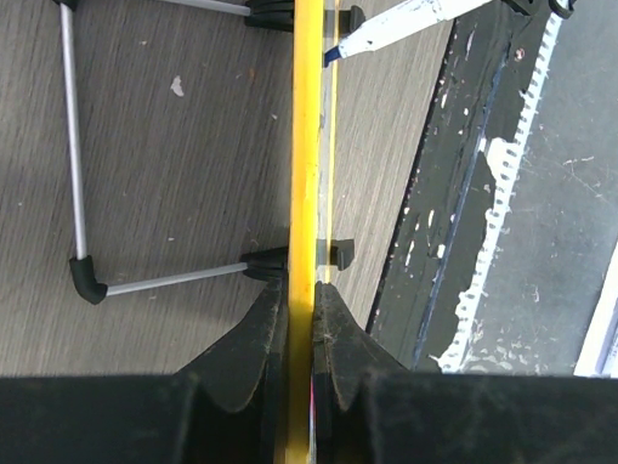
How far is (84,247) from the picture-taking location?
26.4 cm

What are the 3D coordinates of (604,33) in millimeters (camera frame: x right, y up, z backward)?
(290, 195, -510)

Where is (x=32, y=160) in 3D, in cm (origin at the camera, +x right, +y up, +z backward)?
(-13.0, 3.3, -24.4)

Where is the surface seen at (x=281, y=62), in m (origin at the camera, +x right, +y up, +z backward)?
(-0.017, 0.101, -0.310)

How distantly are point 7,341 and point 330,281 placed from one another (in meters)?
0.202

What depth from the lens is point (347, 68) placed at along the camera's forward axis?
34.0 cm

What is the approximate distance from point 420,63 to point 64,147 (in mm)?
249

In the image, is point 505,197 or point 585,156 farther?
point 585,156

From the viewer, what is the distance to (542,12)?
1.458ft

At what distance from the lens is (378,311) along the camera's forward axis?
40.9 centimetres

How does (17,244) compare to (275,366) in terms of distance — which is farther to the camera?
(17,244)

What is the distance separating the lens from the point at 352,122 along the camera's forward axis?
1.158 ft

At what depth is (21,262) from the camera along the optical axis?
0.251 metres

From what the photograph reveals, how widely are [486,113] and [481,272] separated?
14.1 cm

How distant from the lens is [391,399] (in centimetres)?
3.4

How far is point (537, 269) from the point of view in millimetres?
530

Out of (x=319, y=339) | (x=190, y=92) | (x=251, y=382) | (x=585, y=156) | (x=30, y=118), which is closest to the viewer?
(x=251, y=382)

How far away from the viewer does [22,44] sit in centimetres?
23.2

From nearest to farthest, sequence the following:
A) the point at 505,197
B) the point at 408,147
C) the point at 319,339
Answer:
the point at 319,339 → the point at 408,147 → the point at 505,197

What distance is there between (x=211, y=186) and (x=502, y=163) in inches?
10.85

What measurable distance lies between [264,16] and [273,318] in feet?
0.764

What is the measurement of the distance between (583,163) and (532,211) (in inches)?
3.71

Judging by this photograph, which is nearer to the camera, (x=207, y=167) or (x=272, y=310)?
(x=272, y=310)
